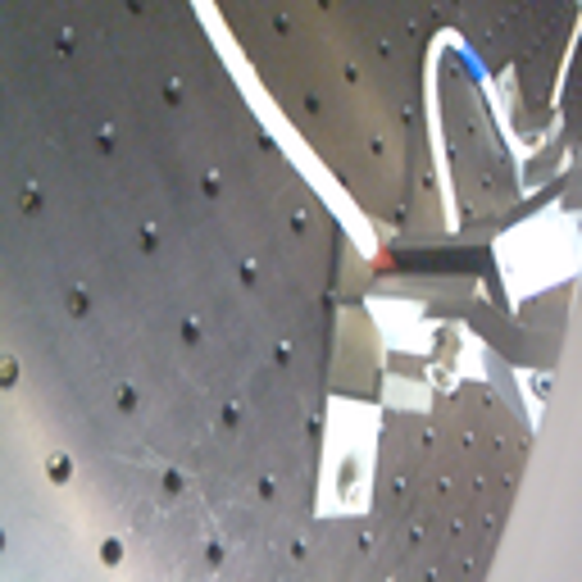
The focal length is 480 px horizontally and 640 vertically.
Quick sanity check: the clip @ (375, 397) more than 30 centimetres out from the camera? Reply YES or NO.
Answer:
NO
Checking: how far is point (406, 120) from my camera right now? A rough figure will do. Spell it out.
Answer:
twenty centimetres
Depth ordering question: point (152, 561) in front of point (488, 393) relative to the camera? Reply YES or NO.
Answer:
YES
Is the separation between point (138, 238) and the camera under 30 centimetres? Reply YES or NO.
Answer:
YES
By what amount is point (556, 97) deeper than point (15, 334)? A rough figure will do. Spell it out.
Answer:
nineteen centimetres
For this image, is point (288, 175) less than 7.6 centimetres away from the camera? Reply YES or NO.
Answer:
NO
